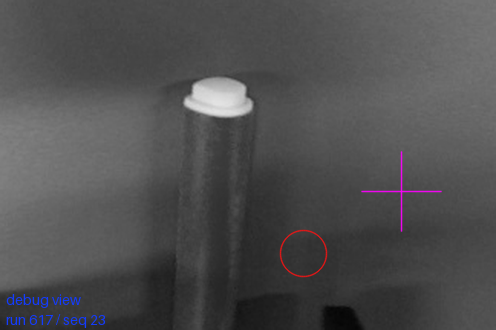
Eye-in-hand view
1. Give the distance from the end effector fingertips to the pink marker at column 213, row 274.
43 mm
